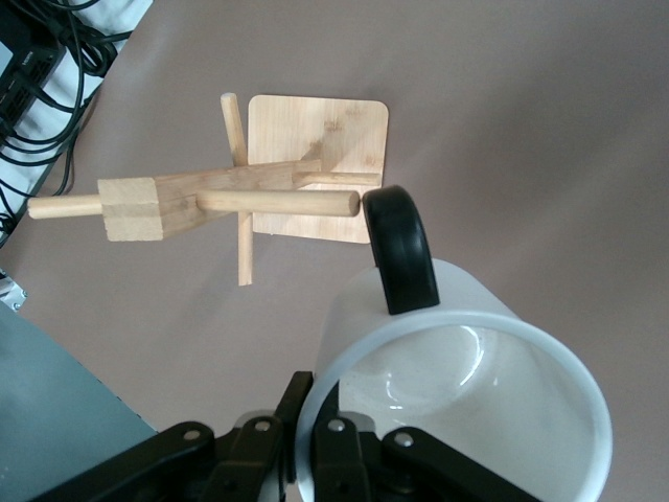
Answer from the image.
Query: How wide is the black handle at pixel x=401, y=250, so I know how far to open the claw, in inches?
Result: about 0.6 inches
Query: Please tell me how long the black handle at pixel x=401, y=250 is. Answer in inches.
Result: about 1.5 inches
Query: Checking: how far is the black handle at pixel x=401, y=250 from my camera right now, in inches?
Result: about 4.6 inches
